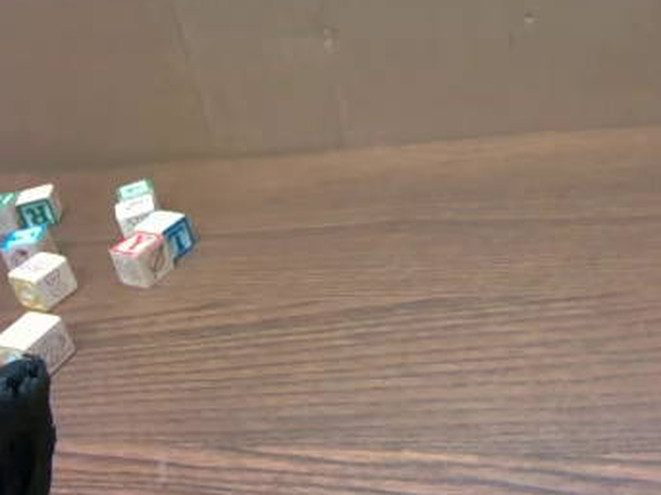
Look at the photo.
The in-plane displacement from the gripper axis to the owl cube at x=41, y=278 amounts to 249 millimeters left and 191 millimeters down.
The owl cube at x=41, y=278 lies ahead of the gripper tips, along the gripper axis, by 305 millimeters.
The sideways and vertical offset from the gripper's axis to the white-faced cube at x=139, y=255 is 180 millimeters left and 179 millimeters down.
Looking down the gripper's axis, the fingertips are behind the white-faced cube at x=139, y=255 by 319 millimeters.
